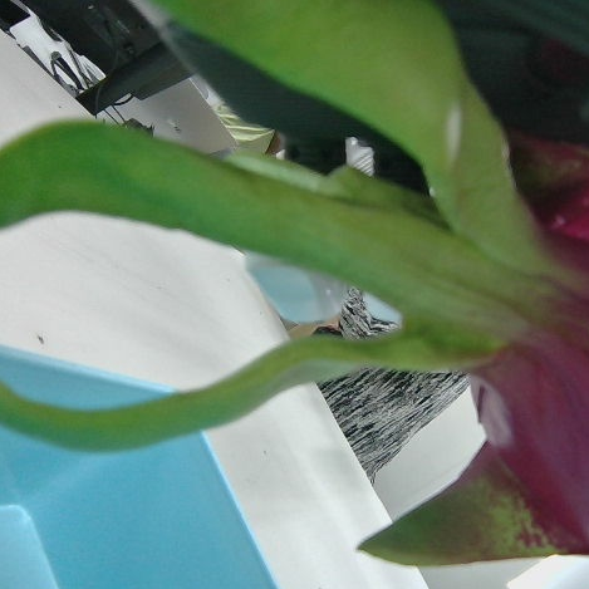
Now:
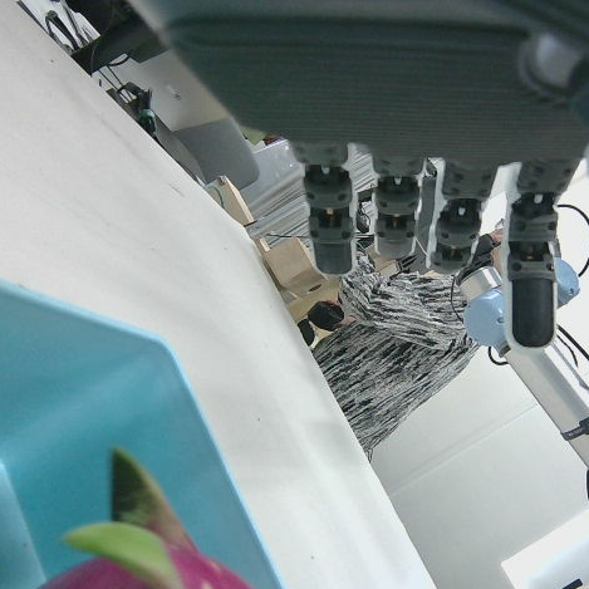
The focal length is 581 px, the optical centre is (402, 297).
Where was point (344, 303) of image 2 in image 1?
[345, 328]
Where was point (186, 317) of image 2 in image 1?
[193, 353]
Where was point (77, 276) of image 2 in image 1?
[89, 322]
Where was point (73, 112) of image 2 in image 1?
hidden
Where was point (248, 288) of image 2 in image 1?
[250, 318]
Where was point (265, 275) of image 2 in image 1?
[266, 302]
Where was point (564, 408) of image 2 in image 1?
hidden
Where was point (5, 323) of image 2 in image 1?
[40, 392]
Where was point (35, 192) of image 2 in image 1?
[49, 241]
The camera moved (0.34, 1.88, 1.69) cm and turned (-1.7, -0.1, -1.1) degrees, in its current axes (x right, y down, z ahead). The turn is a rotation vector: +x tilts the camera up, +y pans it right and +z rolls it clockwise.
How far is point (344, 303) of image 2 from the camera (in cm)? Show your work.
Match in image 1: (345, 328)
Lens distortion: small
Without the rotation = (345, 328) rotated by (1.7, 0.1, 1.1) degrees = (346, 310)
Parallax in y = 310 − 303 = 7 px, too small to triangulate
Estimated depth ≈ 150.7 cm
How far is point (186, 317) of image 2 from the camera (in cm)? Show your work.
Match in image 1: (193, 353)
Lens distortion: small
Without the rotation = (193, 353) rotated by (1.7, 0.1, 1.1) degrees = (194, 332)
Parallax in y = 332 − 317 = 15 px
Pixels from centre = 332 − 297 = 35 px
Depth = (focal length × move down − pixels from centre × move ahead) / parallax = (581 × 1.88 − 35 × 1.69) / 15 = (1092.28 − 59.15) / 15 = 1033.13 / 15 = 68.9 cm
